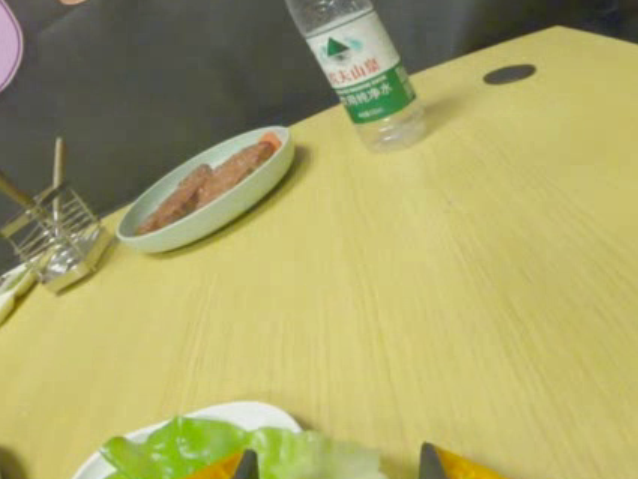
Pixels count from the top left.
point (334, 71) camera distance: 0.38 meters
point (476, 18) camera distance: 0.60 meters
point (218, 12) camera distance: 0.66 meters
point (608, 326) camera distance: 0.17 meters
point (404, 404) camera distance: 0.19 meters
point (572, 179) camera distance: 0.27 meters
